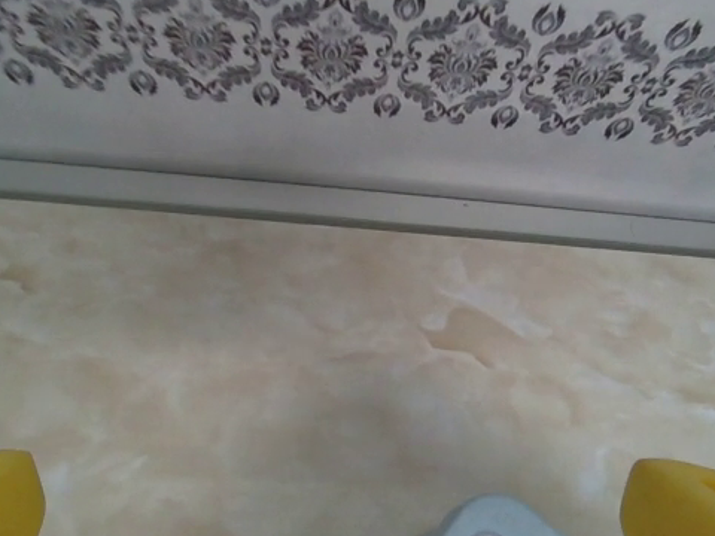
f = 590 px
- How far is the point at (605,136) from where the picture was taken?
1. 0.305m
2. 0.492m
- 1
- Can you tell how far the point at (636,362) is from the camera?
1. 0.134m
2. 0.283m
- 2
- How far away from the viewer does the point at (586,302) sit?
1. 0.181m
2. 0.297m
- 2
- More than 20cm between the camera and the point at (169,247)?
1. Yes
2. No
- 1
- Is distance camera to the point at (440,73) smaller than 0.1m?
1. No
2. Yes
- 1
